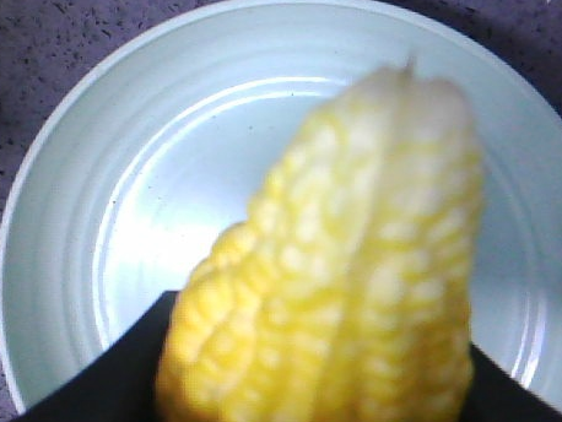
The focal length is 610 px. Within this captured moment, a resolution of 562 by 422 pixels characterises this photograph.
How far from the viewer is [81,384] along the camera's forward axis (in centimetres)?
8.3

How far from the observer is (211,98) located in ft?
0.660

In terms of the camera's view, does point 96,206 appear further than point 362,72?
Yes

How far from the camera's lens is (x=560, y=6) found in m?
0.197

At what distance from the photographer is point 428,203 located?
7.7 centimetres

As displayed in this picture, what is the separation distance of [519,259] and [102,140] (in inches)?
5.56

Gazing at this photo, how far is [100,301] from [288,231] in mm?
159

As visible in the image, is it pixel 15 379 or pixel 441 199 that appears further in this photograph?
pixel 15 379

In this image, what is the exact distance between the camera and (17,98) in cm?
22.5

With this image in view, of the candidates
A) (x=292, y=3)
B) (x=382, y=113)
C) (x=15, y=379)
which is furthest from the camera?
(x=15, y=379)

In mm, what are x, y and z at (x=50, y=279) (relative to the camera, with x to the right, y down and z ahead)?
(-80, 24, 215)

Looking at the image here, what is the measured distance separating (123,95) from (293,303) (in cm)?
13.7

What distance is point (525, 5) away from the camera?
198 mm

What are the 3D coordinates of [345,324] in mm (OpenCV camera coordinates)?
(8, 15, 79)

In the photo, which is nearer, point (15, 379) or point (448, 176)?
point (448, 176)

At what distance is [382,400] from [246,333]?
0.020m

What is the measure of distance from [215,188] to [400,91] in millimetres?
139

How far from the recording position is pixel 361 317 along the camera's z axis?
7.8 cm

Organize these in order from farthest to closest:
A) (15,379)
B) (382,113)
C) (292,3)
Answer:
(15,379) > (292,3) > (382,113)

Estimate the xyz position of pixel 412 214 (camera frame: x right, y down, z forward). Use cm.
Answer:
(1.7, 0.0, 7.7)

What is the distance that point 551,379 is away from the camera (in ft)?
0.641

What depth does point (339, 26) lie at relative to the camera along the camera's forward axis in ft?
0.598
